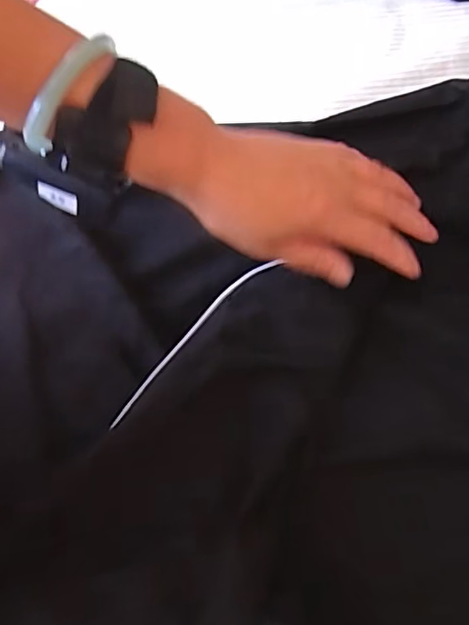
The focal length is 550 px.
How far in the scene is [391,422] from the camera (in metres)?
0.338

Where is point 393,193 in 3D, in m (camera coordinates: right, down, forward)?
(0.095, -0.072, 0.314)

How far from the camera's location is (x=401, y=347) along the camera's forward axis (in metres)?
0.341

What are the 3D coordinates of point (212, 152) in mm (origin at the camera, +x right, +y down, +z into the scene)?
(-11, -84, 276)

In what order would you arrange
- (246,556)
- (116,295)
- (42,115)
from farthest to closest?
(116,295) → (246,556) → (42,115)

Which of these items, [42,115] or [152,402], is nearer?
[42,115]

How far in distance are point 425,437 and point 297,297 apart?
10.9 centimetres

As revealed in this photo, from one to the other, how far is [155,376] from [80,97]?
0.173 metres

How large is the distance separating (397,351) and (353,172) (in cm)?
11.3

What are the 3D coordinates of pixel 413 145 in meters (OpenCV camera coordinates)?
(0.126, -0.117, 0.364)

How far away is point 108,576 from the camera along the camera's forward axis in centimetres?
34.7

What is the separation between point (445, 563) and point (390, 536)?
32mm

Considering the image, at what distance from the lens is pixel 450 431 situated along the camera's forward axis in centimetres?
33.6

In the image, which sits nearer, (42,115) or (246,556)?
(42,115)

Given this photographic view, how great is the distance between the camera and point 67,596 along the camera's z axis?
0.353m

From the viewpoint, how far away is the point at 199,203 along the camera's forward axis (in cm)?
29.2

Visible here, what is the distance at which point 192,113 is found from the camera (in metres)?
0.285

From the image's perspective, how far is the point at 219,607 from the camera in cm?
31.8

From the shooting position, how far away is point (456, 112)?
13.48 inches

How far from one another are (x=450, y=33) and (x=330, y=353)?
0.274 m

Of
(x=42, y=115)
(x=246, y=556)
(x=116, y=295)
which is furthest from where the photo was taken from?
(x=116, y=295)

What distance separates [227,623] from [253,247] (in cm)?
18.8

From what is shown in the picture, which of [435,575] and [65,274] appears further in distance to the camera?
[65,274]
